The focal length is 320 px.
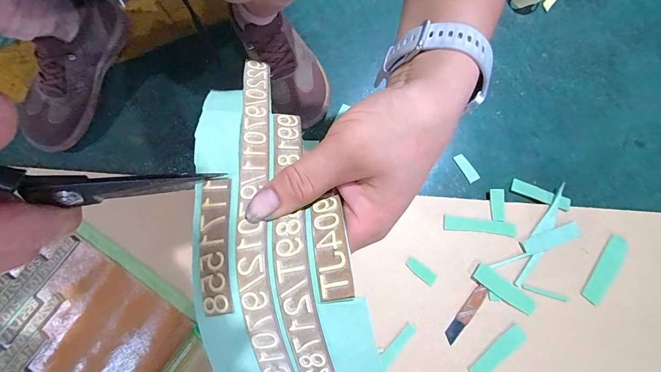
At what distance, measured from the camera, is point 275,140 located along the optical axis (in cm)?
18.4

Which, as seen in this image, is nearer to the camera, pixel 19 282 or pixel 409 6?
pixel 409 6

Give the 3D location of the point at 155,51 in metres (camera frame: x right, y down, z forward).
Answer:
(-0.301, -0.230, 0.542)

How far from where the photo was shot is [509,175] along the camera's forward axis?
491mm

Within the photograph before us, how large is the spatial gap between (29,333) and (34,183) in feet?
1.447

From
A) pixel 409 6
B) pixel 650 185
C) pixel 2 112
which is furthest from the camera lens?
pixel 650 185

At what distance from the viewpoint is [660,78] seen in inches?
21.15

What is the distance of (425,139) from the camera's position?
0.484 ft

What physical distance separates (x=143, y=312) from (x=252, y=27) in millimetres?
430

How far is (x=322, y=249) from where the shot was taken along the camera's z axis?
144 millimetres

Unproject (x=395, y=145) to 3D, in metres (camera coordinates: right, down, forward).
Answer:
(0.030, -0.019, 0.144)

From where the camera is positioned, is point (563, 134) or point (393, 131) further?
point (563, 134)

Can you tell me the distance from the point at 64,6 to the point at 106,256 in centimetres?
35.0

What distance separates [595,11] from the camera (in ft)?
1.857

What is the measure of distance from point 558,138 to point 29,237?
25.08 inches

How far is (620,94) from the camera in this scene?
0.525 metres

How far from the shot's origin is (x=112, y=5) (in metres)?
0.511

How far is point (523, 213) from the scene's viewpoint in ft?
1.570

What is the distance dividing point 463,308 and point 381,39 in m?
0.449

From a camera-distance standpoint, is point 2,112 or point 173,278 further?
point 173,278

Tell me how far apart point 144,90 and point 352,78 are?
1.139 feet

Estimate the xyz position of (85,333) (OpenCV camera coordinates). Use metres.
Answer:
(-0.344, 0.207, 0.442)

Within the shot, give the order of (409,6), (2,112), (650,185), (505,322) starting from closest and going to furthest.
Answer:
1. (2,112)
2. (409,6)
3. (505,322)
4. (650,185)
